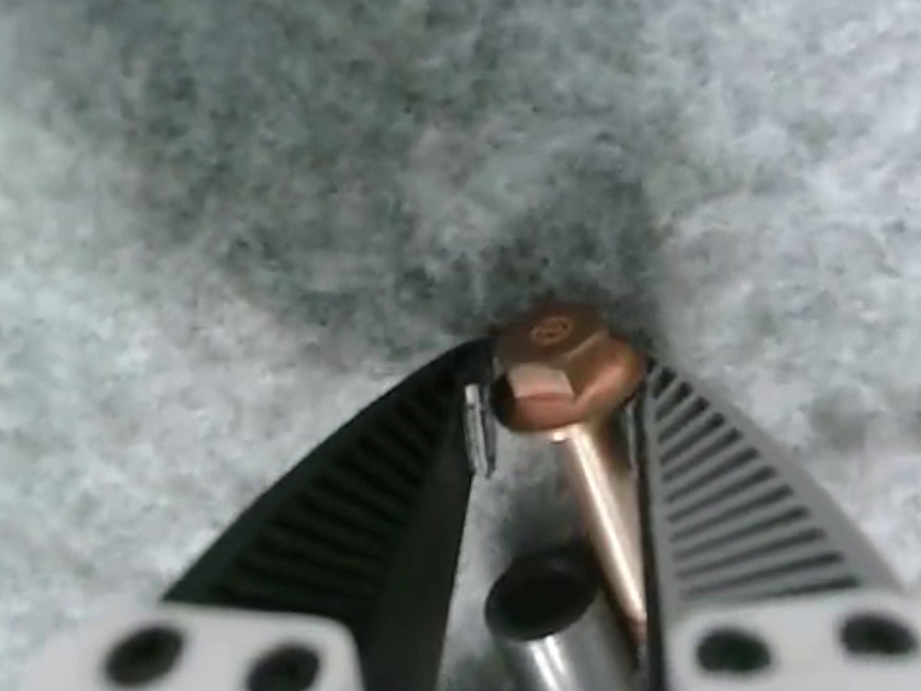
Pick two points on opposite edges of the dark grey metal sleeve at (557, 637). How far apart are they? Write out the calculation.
Actual size: about 1.6 cm
Edges: (506, 661), (613, 612)
Size in the image = sqrt((613 - 506)^2 + (661 - 612)^2) = 118 px
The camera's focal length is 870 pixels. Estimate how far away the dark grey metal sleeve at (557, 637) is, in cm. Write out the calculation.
Depth = focal length * actual size / size in the image = 870 * 1.6 / 118 = 11.8 cm
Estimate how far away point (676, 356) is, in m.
0.120
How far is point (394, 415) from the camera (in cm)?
10.4
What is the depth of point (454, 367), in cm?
11.1
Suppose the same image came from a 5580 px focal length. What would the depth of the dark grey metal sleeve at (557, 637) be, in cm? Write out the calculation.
Depth = focal length * actual size / size in the image = 5580 * 1.6 / 118 = 75.7 cm
